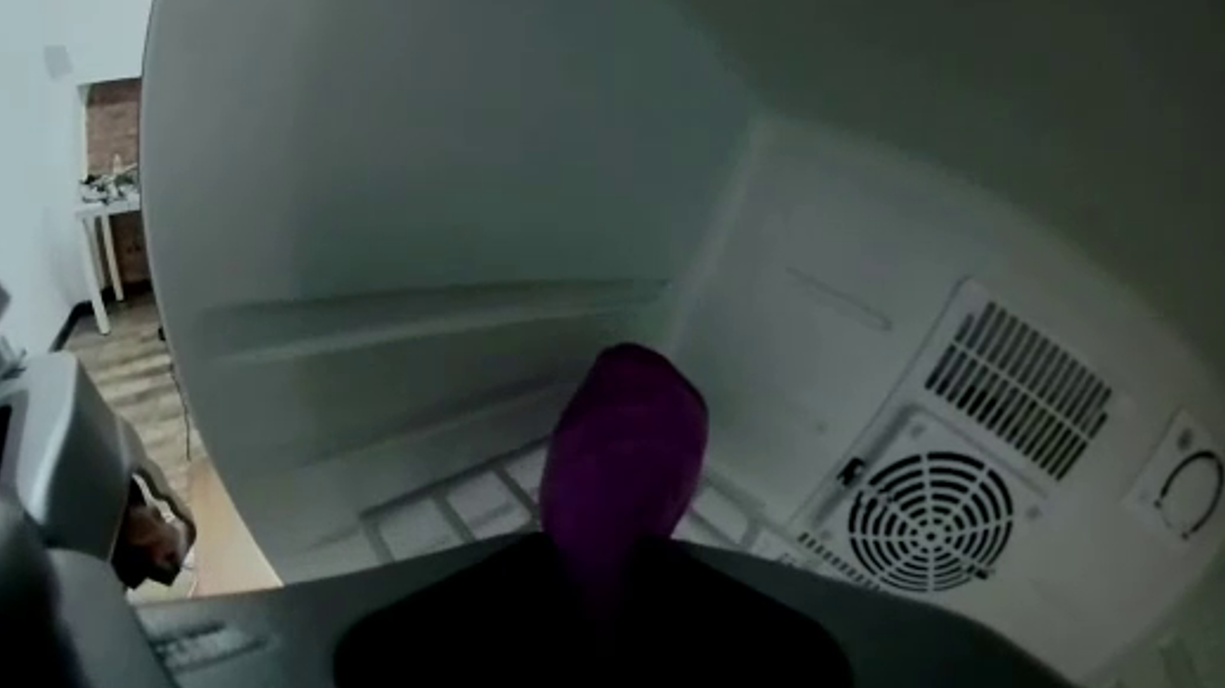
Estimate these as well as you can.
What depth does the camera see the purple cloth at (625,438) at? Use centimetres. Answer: 10.9 cm
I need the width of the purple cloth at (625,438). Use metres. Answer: 0.050 m
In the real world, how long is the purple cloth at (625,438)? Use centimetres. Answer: 7.1 cm
